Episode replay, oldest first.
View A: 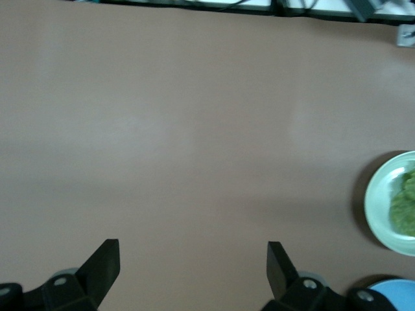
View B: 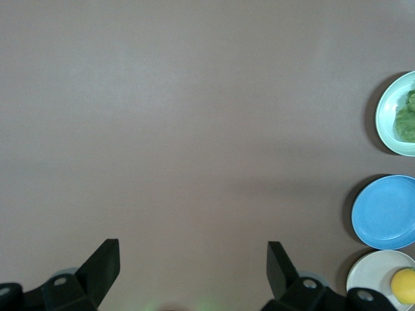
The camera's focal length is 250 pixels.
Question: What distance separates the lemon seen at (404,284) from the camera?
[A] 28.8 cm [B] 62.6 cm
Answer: B

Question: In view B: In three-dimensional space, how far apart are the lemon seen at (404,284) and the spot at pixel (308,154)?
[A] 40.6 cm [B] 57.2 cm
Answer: A

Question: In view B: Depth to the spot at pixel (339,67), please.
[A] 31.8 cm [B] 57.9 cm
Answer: B

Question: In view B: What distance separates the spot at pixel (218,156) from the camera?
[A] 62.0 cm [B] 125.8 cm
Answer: A

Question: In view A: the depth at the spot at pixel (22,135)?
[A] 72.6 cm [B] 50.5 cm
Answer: B

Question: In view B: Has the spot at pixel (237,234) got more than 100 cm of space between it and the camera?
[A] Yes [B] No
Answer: B

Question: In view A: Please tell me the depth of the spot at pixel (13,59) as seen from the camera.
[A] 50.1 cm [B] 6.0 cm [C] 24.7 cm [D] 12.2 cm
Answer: A

